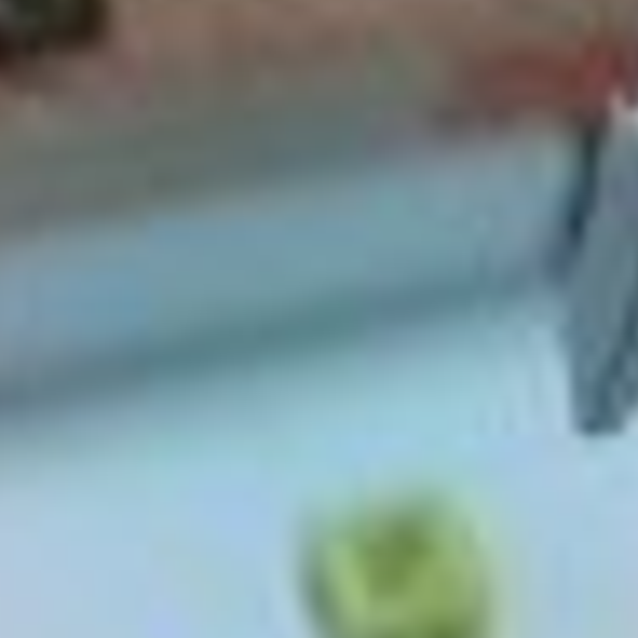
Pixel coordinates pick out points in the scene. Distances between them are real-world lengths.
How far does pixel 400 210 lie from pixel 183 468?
9.0 centimetres

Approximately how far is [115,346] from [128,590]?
2.66 inches

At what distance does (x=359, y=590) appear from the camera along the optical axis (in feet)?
1.041

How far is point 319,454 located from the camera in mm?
382

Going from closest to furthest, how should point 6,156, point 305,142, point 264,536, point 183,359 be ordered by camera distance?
1. point 6,156
2. point 305,142
3. point 264,536
4. point 183,359

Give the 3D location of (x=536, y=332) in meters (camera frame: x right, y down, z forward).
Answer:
(0.063, 0.004, 0.414)

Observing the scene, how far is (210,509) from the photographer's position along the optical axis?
370 millimetres

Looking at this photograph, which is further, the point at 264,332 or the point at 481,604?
the point at 264,332

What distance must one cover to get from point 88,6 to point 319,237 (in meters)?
0.097

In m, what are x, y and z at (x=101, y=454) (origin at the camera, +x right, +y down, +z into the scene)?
(-0.058, 0.036, 0.378)

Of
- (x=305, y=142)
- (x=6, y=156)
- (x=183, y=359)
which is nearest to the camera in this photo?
(x=6, y=156)

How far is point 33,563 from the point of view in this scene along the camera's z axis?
0.357 metres

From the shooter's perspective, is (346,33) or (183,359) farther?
(183,359)

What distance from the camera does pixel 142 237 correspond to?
357 mm

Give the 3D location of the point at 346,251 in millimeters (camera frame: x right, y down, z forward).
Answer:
(7, -18, 387)

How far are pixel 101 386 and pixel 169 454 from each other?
2.8 centimetres

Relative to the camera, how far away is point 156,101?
31.4 cm

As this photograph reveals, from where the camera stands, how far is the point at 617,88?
35.2 cm

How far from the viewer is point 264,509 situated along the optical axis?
0.371 metres

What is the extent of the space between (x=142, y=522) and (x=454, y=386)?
96mm

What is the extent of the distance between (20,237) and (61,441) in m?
0.072

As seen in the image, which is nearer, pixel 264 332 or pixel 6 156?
pixel 6 156

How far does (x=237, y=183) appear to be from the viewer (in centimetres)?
34.0
